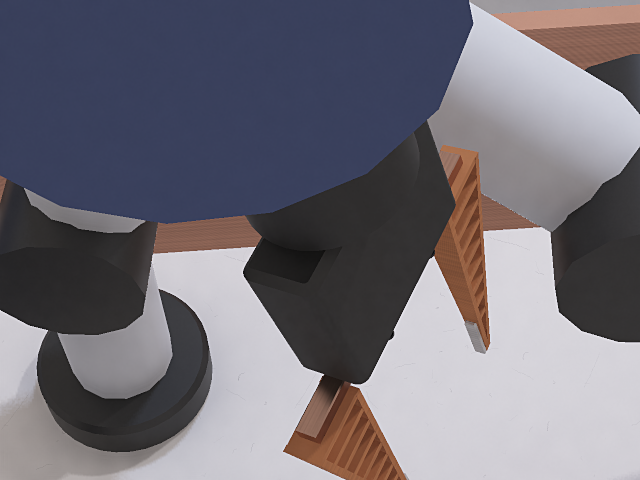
- Depth reading at the point at (159, 322)?
- 75.9 cm.
- Is the distance from the camera to the point at (91, 376) smaller than the distance from the camera to the point at (54, 99)?
- Nope.
- I'd like the distance from the camera to the point at (127, 440).
- 78.3 cm.
